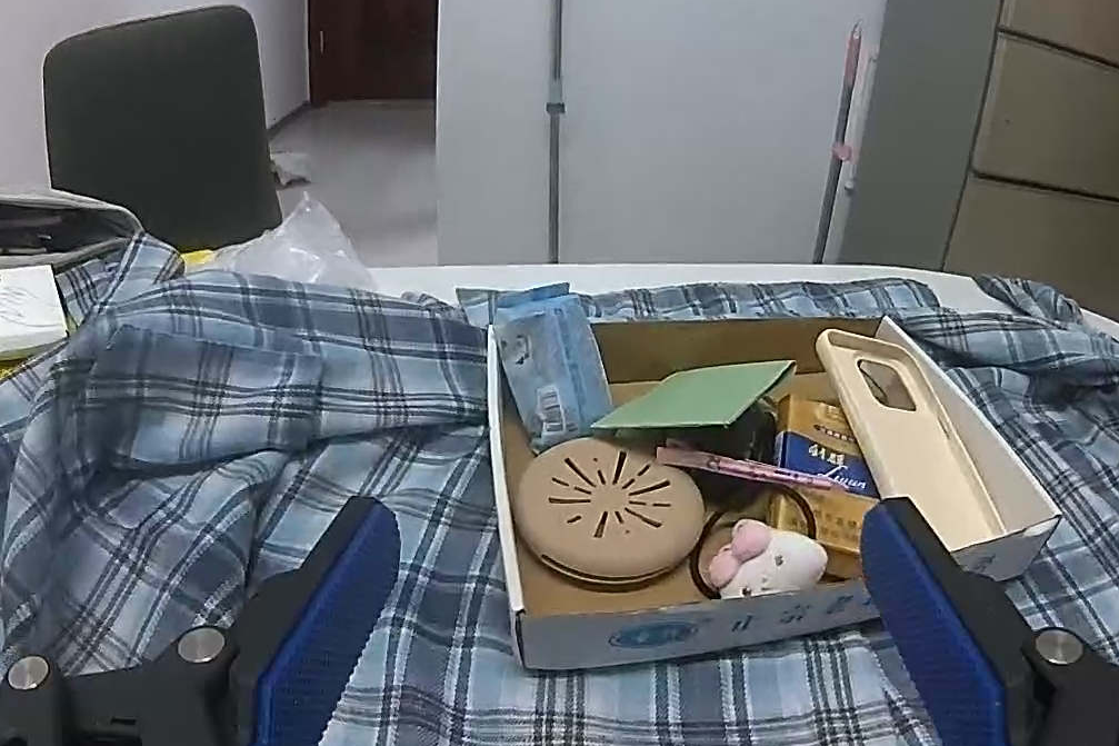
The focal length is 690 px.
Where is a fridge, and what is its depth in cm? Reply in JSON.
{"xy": [1048, 7], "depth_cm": 86.4}
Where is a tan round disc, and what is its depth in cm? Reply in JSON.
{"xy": [597, 509], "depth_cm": 27.8}
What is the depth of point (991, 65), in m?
0.94
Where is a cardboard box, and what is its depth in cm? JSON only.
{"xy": [566, 625], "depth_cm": 20.6}
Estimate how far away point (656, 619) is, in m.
0.21
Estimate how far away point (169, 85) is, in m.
0.76
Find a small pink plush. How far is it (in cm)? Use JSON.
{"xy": [763, 559], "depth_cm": 24.2}
